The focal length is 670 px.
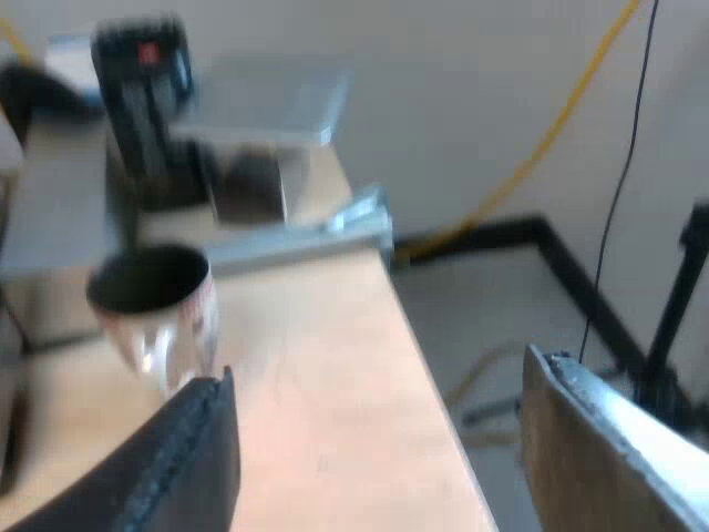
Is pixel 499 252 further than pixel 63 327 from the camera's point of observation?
Yes

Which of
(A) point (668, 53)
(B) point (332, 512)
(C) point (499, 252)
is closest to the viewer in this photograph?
(B) point (332, 512)

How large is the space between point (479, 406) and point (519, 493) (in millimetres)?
210

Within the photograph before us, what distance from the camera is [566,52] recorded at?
1.34 meters

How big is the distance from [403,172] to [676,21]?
0.58 meters

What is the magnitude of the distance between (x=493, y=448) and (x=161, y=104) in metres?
0.96

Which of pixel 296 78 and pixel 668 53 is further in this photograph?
pixel 668 53

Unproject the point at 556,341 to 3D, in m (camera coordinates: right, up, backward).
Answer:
(0.437, -0.145, -1.543)

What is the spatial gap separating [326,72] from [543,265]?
46.88 inches

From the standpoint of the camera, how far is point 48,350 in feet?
1.83

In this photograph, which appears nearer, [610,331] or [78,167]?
[78,167]

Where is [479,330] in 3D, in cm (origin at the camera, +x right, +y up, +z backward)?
(26.6, -12.3, -157.1)

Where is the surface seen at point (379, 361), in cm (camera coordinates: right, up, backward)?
(1.2, -6.7, -53.9)

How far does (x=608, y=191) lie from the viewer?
62.15 inches

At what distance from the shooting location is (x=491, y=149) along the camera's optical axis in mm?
1465

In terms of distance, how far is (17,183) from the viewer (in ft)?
1.99

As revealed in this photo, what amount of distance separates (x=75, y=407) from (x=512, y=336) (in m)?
1.18

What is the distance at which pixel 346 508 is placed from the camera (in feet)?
1.44

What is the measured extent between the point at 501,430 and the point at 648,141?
649mm

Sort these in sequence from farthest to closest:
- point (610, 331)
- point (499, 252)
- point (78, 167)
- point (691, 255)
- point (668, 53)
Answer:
point (499, 252)
point (610, 331)
point (668, 53)
point (691, 255)
point (78, 167)

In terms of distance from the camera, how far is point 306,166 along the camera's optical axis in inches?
29.18

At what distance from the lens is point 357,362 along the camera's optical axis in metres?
0.54

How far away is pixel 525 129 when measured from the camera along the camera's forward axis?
56.94 inches
